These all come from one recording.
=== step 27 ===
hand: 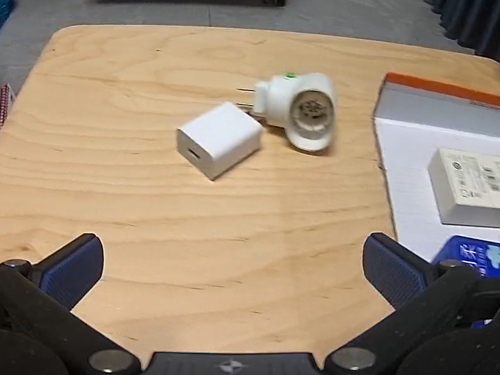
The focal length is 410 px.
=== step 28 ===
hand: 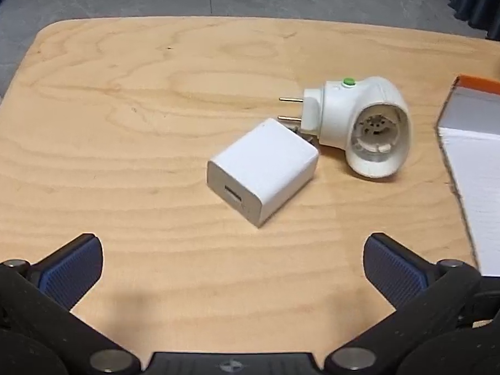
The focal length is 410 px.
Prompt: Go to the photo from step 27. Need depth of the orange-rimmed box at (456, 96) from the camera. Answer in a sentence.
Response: I'd estimate 33.2cm.

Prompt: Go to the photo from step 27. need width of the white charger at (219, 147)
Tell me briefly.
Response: Close to 5.6cm.

